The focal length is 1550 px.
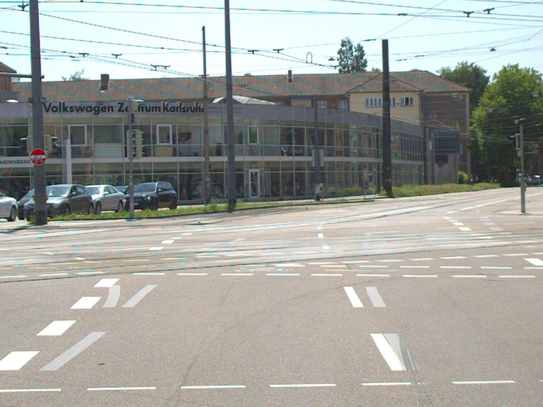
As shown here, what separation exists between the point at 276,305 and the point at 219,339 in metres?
3.73

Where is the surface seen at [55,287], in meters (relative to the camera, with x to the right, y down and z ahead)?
(-3.01, 1.16, 21.48)

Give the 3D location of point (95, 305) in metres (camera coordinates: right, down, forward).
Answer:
(-2.16, 1.24, 18.93)

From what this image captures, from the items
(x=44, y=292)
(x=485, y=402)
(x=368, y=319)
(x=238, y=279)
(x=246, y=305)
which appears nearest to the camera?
(x=485, y=402)

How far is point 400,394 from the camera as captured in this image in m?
11.5

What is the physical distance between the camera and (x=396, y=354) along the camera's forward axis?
46.4ft

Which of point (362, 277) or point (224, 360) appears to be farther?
point (362, 277)

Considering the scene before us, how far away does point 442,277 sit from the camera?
23425mm

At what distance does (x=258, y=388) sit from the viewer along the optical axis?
11.8 meters

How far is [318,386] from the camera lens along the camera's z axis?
38.8 ft

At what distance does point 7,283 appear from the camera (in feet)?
73.0

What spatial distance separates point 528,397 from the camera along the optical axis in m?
11.3

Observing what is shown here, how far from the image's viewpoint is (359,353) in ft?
46.5

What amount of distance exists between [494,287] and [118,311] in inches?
235

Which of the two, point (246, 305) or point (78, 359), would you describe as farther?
point (246, 305)

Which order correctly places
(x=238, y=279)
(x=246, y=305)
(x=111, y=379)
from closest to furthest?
1. (x=111, y=379)
2. (x=246, y=305)
3. (x=238, y=279)

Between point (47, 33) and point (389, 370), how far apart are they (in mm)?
44051

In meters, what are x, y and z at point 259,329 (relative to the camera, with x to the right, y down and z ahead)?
(-0.12, 1.32, 16.33)

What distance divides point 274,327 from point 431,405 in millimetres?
5786

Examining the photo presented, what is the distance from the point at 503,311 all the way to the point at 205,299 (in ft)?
12.5

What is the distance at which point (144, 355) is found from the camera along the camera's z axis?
14.0 metres

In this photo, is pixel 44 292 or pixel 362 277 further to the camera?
pixel 362 277

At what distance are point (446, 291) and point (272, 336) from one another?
6.02 m
